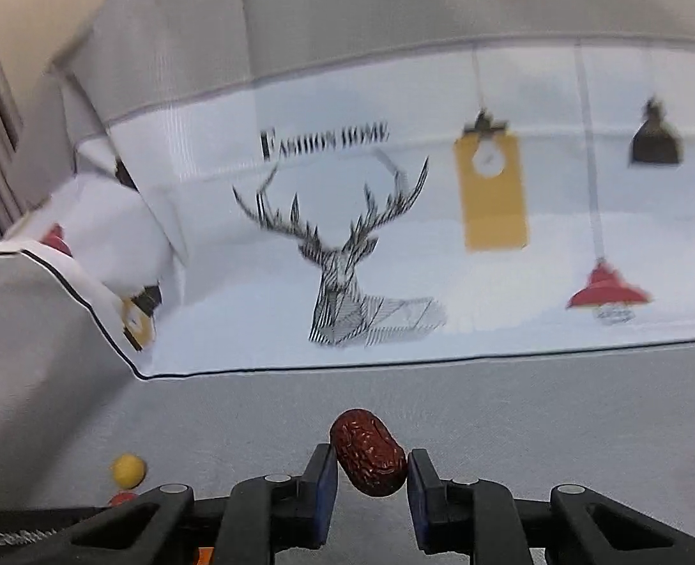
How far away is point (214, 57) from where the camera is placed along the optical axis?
0.443 m

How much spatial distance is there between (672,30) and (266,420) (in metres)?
0.504

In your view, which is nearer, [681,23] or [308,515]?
[308,515]

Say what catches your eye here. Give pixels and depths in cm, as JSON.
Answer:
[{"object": "wrinkled date", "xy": [368, 452], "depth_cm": 13.5}]

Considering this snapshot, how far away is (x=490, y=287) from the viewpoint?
41.9 centimetres

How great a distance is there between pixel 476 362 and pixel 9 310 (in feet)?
1.248

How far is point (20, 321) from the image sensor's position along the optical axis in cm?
32.0

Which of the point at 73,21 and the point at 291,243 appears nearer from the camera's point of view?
the point at 291,243

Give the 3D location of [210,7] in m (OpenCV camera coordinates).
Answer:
(-0.145, -0.292, 0.427)

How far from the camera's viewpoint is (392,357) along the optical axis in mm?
387

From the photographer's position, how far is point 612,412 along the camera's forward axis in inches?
11.21

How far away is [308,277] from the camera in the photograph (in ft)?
1.564

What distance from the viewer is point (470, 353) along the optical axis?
1.213 ft

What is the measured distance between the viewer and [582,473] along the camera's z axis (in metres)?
0.254

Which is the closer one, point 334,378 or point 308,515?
point 308,515

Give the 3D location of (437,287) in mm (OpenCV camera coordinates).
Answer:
(83, 4, 435)

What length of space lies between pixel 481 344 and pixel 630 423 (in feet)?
0.456

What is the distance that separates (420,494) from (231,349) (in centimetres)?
36.3
